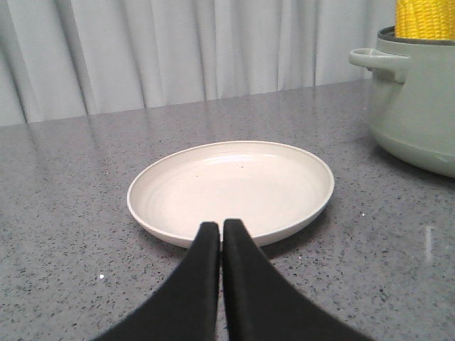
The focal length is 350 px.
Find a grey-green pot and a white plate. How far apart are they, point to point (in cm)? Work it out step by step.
Grey-green pot: pixel (420, 107), depth ≈ 32.4 cm
White plate: pixel (230, 185), depth ≈ 36.4 cm
Gap in the image plane ≈ 19.0 cm
Depth gap = 36.4 - 32.4 = 4.0 cm
Distance = √(gap in the image plane² + depth gap²) = √(19.0² + 4.0²) = 19.4 cm
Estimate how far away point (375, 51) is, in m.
0.370
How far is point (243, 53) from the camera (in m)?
0.730
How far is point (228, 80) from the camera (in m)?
0.736
